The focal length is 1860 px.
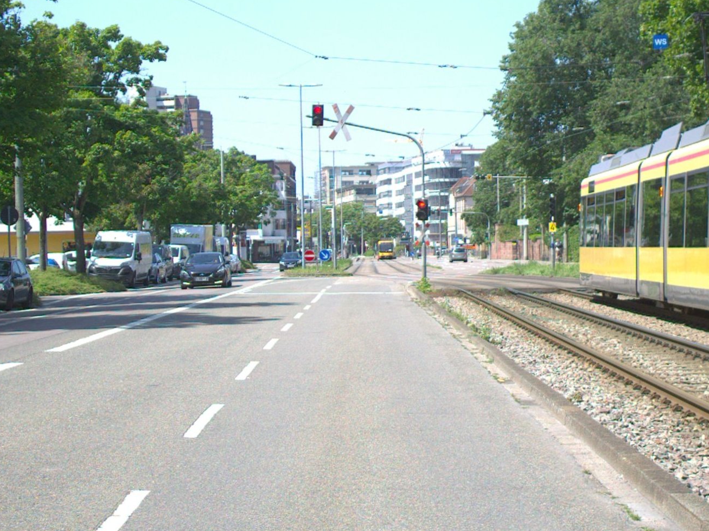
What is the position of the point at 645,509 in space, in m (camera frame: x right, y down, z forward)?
(1.66, 1.39, 10.63)

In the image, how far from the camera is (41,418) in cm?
1593

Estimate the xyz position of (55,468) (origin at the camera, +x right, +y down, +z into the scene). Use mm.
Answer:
(-1995, 1350, 12413)

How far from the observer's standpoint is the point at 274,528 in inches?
386

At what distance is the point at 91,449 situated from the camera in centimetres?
1353

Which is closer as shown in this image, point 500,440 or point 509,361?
point 500,440

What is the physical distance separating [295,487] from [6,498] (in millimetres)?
1778

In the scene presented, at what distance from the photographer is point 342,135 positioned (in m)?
63.9

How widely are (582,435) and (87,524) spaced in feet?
18.6

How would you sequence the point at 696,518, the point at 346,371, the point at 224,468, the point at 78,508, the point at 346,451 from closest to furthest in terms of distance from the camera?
the point at 696,518, the point at 78,508, the point at 224,468, the point at 346,451, the point at 346,371

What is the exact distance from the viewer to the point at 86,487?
11.5 meters

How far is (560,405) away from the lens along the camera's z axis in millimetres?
16992

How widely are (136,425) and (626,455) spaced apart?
4.61 metres

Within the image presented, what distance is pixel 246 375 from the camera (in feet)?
69.1

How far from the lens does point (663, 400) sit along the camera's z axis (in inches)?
697

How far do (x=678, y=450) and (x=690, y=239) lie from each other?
68.3ft

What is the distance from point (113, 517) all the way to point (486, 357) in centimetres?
1424

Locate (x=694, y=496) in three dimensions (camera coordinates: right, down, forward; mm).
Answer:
(1886, 1271, 10305)

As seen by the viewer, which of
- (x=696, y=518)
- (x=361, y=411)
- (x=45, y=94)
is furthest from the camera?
(x=45, y=94)

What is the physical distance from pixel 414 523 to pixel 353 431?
474 cm

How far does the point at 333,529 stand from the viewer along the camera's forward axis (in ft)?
32.2

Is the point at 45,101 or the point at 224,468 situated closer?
the point at 224,468

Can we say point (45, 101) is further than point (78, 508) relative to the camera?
Yes
